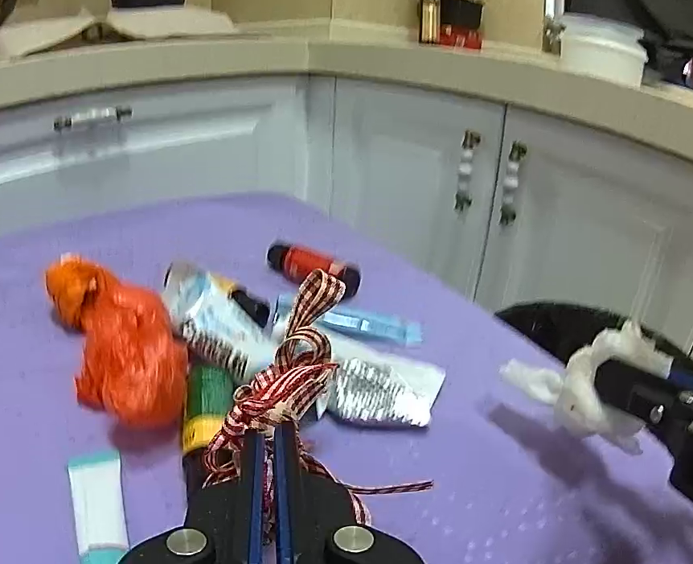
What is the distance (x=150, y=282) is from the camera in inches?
13.09

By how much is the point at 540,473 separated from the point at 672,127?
0.45 m

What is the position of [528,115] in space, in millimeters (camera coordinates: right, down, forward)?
(250, -224, 609)

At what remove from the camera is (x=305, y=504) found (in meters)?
0.09

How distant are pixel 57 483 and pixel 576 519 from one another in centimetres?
22.5

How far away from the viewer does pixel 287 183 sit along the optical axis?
94.3 centimetres

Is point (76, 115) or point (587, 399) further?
point (76, 115)

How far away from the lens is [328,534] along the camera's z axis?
77mm

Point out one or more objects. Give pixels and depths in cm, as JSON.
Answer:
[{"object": "checked ribbon", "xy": [285, 376], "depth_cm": 14.9}]

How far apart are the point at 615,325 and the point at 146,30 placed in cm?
79.0

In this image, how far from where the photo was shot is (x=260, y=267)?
362 mm

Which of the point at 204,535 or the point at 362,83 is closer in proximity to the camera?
the point at 204,535

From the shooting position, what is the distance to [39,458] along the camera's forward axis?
0.591 ft

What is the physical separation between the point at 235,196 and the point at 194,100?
1.079 ft

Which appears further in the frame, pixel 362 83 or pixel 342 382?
pixel 362 83

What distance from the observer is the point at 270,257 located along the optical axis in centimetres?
35.2

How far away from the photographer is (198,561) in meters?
0.07

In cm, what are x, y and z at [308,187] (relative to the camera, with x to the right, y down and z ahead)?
(-7.3, -19.0, 97.8)
